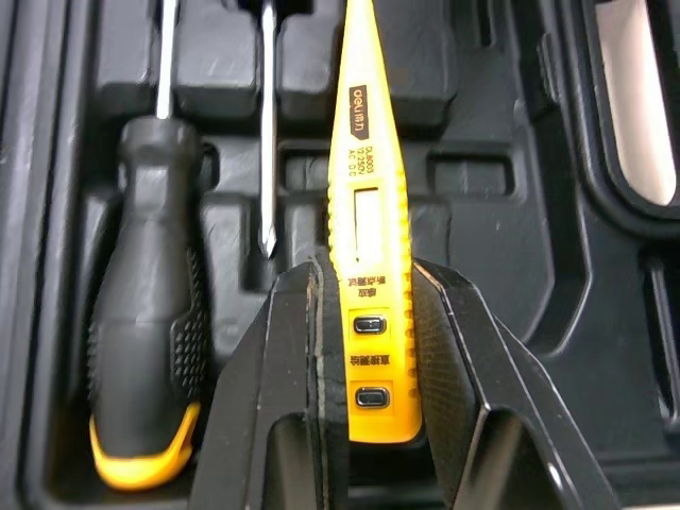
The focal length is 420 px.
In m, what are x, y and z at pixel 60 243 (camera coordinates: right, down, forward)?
(-0.067, -0.002, 0.100)

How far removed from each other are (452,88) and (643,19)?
0.072 m

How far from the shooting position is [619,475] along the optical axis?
103mm

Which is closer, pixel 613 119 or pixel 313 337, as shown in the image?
pixel 313 337

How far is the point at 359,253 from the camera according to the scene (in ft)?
0.313

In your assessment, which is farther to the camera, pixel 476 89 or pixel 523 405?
pixel 476 89

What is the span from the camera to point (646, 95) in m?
0.129

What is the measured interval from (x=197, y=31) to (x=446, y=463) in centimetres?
12.2

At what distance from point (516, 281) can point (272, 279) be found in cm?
7.0

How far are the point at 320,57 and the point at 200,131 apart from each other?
0.040 metres

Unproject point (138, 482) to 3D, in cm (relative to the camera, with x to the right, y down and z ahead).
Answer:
(-4.4, 5.1, 9.2)

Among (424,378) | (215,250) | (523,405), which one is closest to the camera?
(523,405)

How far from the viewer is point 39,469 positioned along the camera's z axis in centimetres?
9.0

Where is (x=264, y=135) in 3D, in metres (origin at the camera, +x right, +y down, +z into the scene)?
(-0.021, -0.033, 0.117)

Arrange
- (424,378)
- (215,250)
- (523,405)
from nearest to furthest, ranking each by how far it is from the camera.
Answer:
(523,405) → (424,378) → (215,250)

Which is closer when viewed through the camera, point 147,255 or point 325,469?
point 325,469

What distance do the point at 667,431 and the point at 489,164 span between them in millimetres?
87

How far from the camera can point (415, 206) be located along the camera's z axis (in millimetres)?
116

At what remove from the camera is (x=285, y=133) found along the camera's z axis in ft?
0.402

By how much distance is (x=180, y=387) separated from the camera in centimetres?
9.7

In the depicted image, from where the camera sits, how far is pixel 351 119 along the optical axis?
10.5 centimetres

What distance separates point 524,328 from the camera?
0.117 m

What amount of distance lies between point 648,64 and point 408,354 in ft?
0.407
